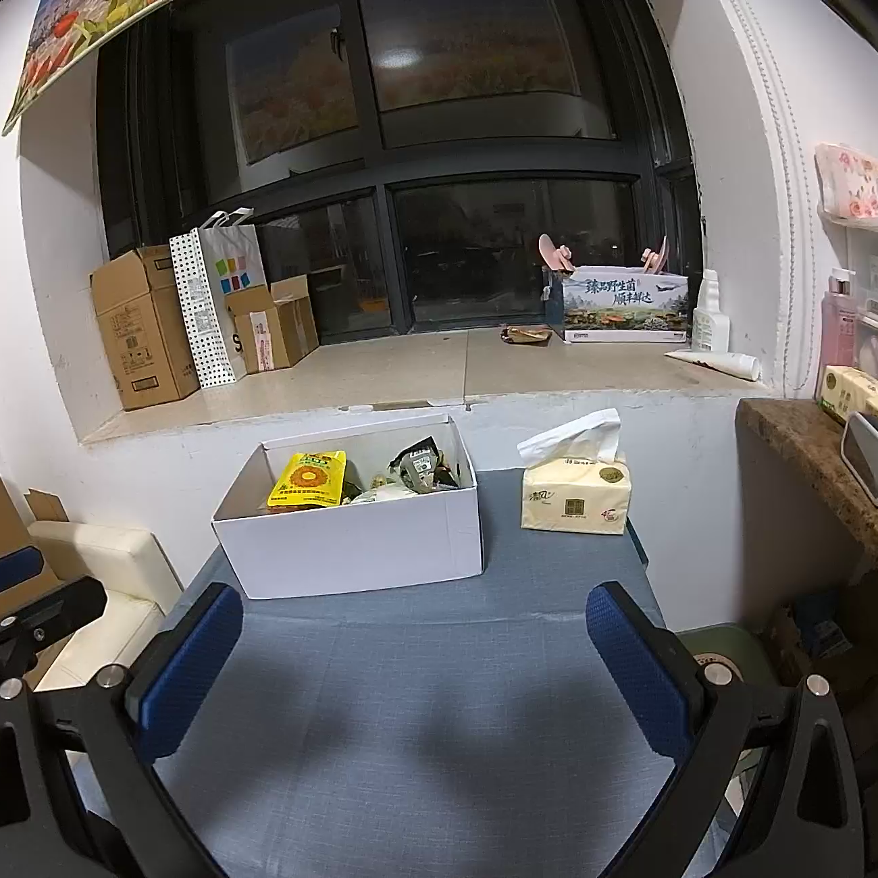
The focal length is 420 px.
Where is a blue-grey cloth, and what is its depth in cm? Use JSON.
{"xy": [442, 730], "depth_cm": 29.6}
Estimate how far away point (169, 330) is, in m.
0.83
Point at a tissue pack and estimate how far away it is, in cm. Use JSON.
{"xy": [577, 495], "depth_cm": 46.1}
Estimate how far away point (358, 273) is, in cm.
105.6
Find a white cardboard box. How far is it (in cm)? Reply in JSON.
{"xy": [367, 547], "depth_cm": 42.9}
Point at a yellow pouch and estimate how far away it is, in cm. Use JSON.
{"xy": [310, 479], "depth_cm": 50.4}
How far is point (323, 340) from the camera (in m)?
1.15
